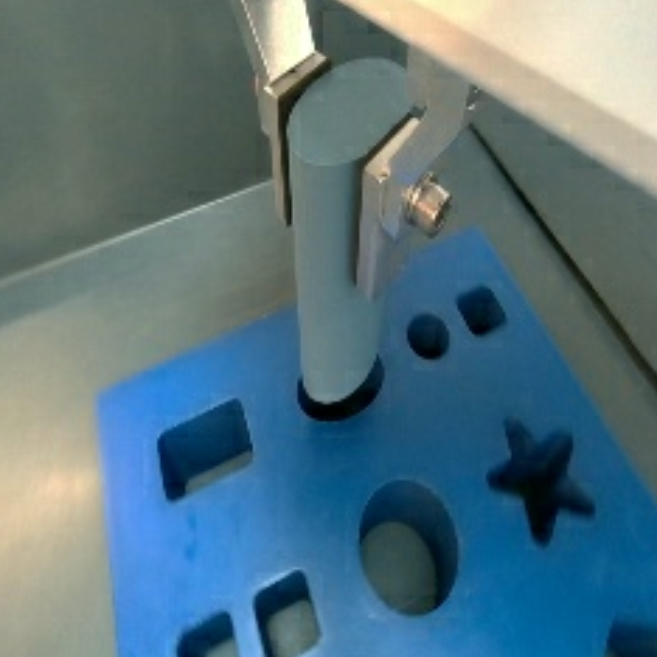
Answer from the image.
Prompt: How far off is the spot at pixel (71, 60) from the spot at pixel (363, 237)? Use cm. Roughly is fine.
Response: 25 cm

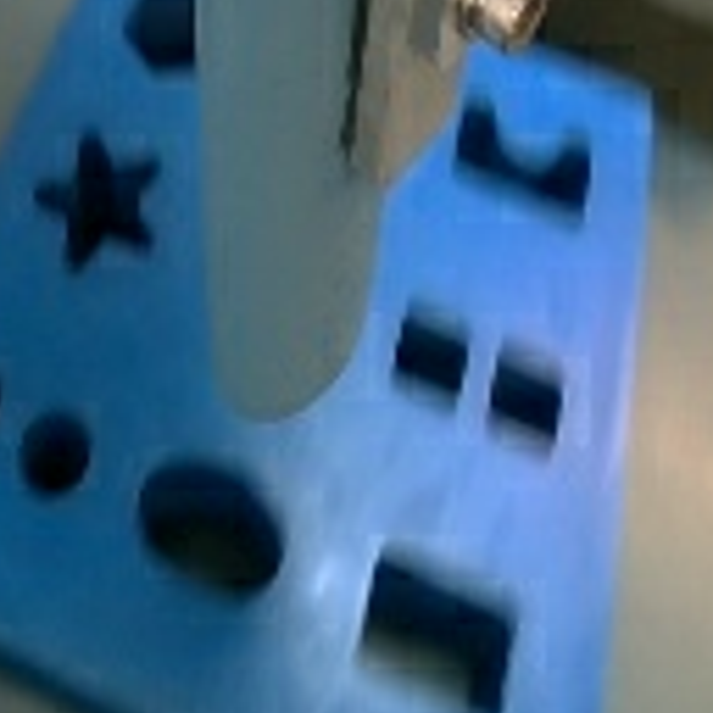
Prompt: How far off is the spot at pixel (331, 492) from the spot at pixel (576, 509)? Use cm. Roughly is fine.
Response: 8 cm

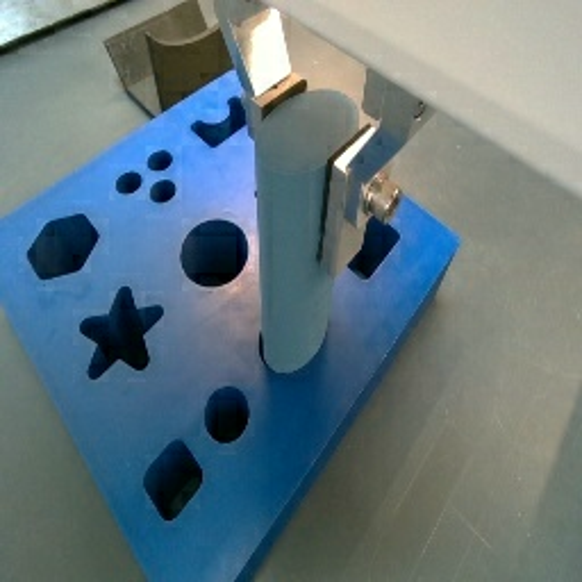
Prompt: How far off is the spot at pixel (151, 312) from the spot at pixel (328, 160)? Use cm. Roughly is fine.
Response: 14 cm

